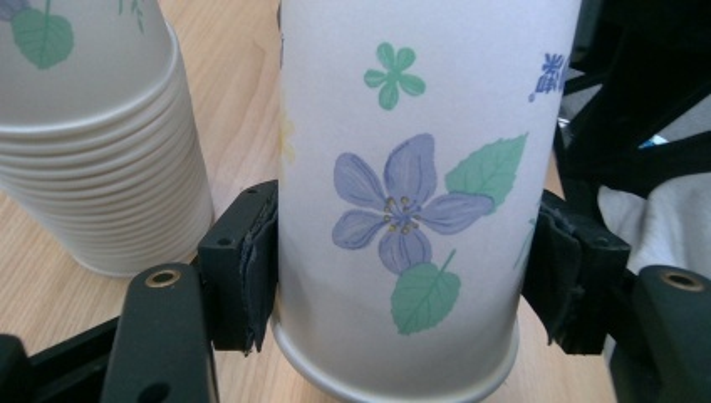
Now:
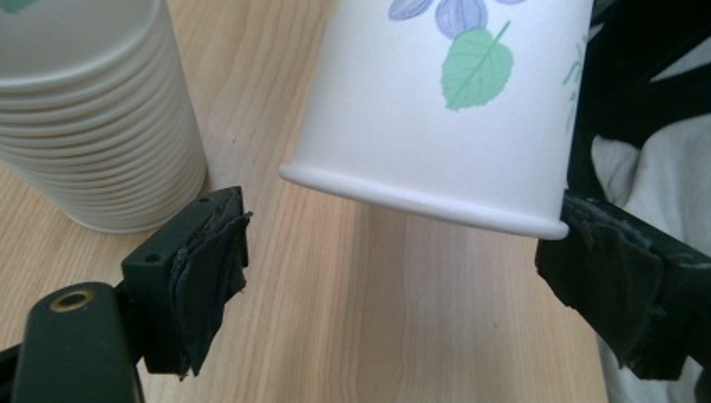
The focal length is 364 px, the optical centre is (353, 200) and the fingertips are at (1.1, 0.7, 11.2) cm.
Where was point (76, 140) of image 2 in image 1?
[88, 182]
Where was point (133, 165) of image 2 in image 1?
[143, 207]
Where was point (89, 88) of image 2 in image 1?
[105, 134]
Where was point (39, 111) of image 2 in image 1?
[55, 155]
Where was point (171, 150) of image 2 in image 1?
[179, 194]
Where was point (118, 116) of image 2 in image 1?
[130, 161]
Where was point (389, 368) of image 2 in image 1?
out of view
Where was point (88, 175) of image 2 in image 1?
[97, 217]
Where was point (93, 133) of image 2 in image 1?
[105, 177]
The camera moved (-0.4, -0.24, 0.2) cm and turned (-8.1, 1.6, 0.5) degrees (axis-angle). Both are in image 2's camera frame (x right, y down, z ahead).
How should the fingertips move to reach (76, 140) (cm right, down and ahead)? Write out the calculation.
In image 1: (88, 182)
Lens distortion: small
Corrected for the turn = (88, 182) rotated by (8.1, -1.6, -0.5) degrees = (67, 131)
Shift in x = 67 - 76 = -9 px, too small to triangulate
Estimated depth ≈ 11.0 cm
Right of the camera ≈ -8.5 cm
Down from the camera ≈ -1.9 cm
From the fingertips = (right, down, depth) - fingertips = (-8.5, -1.9, 11.0) - (1.1, 0.7, 11.2) = (-9.6, -2.6, -0.2) cm
Would closing now pinch that exact spot? no
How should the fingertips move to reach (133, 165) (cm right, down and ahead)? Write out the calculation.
In image 1: (143, 207)
Lens distortion: small
Corrected for the turn = (143, 207) rotated by (8.1, -1.6, -0.5) degrees = (128, 157)
Shift in y = 157 - 165 = -8 px, too small to triangulate
Estimated depth ≈ 13.3 cm
Right of the camera = (x - centre x) × depth / focal length = (133 - 353) × 13.3 / 364 = -8.0 cm
Down from the camera = (y - centre y) × depth / focal length = (165 - 200) × 13.3 / 364 = -1.3 cm
From the fingertips = (right, down, depth) - fingertips = (-8.0, -1.3, 13.3) - (1.1, 0.7, 11.2) = (-9.1, -2.0, 2.1) cm
Would closing now pinch that exact spot? no
